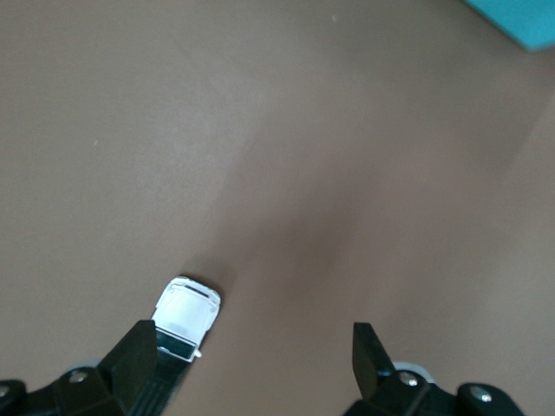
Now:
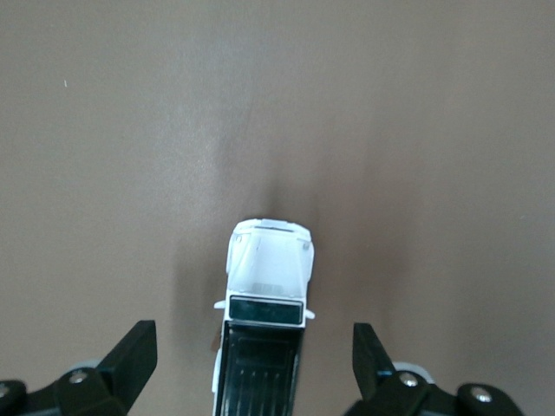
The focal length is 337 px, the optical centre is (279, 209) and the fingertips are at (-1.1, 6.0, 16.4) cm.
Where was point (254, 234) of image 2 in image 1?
[182, 291]
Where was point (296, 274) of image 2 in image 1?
[199, 325]
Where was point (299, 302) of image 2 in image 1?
[194, 344]
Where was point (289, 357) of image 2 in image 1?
[172, 377]
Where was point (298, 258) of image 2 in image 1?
[204, 316]
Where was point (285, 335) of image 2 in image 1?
[176, 363]
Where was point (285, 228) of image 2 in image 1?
[205, 292]
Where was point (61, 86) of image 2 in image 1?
[92, 143]
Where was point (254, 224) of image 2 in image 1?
[186, 282]
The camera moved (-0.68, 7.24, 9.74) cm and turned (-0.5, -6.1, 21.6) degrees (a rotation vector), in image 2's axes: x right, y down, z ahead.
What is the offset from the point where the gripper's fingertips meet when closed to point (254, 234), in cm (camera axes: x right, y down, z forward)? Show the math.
In image 1: (182, 291)
Lens distortion: small
With the camera's turn undone = (182, 291) rotated by (0.5, 6.1, -21.6) degrees = (254, 309)
Disparity in y = 309 - 234 = 75 px
Pixels from centre = 309 - 209 = 100 px
Depth = (focal length · move down - pixels from centre · move ahead) / disparity = (337 · 7.24 - 100 · 9.74) / 75 = (2439.88 - 974) / 75 = 1465.88 / 75 = 19.5 cm
Right of the camera = (x - centre x) · depth / focal length = (254 - 279) · 19.5 / 337 = -1.4 cm
Down from the camera = (y - centre y) · depth / focal length = (234 - 209) · 19.5 / 337 = 1.4 cm
Offset = (right, down, depth) - fingertips = (-1.4, 1.4, 19.5) - (-1.1, 6.0, 16.4) = (-0.3, -4.6, 3.1) cm
Between the fingers? no
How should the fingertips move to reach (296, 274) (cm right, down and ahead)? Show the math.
In image 1: (199, 325)
Lens distortion: small
With the camera's turn undone = (199, 325) rotated by (0.5, 6.1, -21.6) degrees = (282, 335)
Disparity in y = 335 - 274 = 61 px
Pixels from centre = 335 - 209 = 126 px
Depth = (focal length · move down - pixels from centre · move ahead) / disparity = (337 · 7.24 - 126 · 9.74) / 61 = (2439.88 - 1227.24) / 61 = 1212.64 / 61 = 19.9 cm
Right of the camera = (x - centre x) · depth / focal length = (296 - 279) · 19.9 / 337 = 1.0 cm
Down from the camera = (y - centre y) · depth / focal length = (274 - 209) · 19.9 / 337 = 3.8 cm
Offset = (right, down, depth) - fingertips = (1.0, 3.8, 19.9) - (-1.1, 6.0, 16.4) = (2.1, -2.2, 3.5) cm
Between the fingers? no
